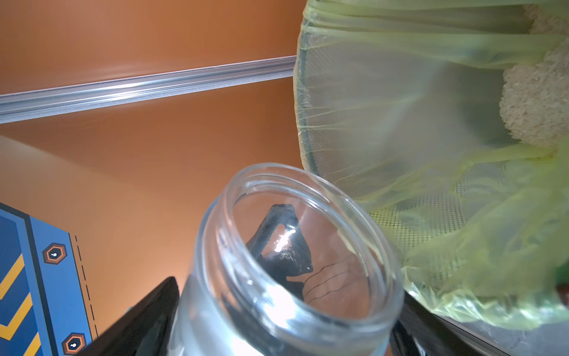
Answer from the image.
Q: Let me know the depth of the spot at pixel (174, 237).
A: It's roughly 54.0cm from the lens.
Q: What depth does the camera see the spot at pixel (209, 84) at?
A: Approximately 59.5cm.
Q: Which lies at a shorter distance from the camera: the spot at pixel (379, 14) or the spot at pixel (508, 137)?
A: The spot at pixel (379, 14) is closer.
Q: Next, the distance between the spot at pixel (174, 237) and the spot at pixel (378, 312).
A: It's about 57.2cm.
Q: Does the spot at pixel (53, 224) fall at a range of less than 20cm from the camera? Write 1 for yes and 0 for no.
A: 0
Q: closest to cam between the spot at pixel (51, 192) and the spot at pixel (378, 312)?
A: Should be the spot at pixel (378, 312).
